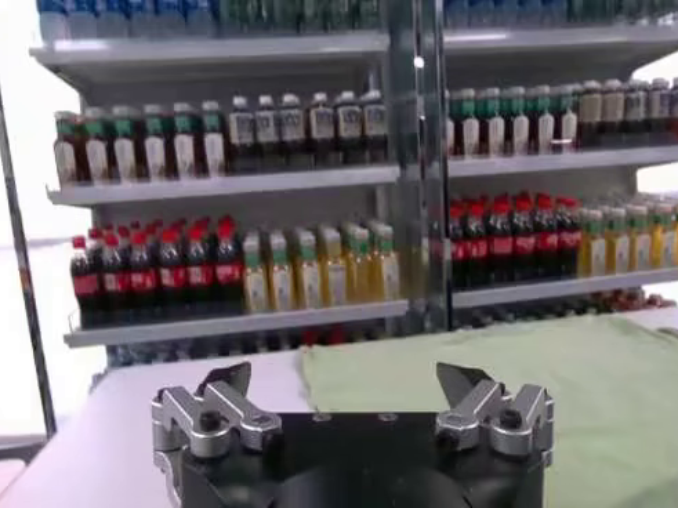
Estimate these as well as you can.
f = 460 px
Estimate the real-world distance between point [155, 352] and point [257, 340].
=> about 0.30m
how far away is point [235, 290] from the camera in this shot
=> about 1.17m
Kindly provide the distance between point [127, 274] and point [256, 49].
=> about 0.65m
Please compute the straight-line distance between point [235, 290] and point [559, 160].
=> about 0.94m
